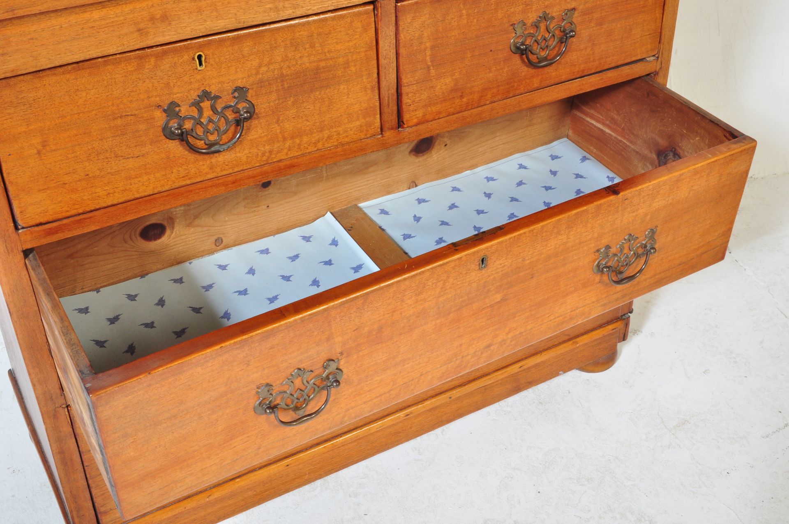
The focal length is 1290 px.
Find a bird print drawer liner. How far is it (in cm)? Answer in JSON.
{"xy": [212, 292], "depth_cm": 183.6}
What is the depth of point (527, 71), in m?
1.753
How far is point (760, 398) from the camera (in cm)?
208.1
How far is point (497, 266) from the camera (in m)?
1.604
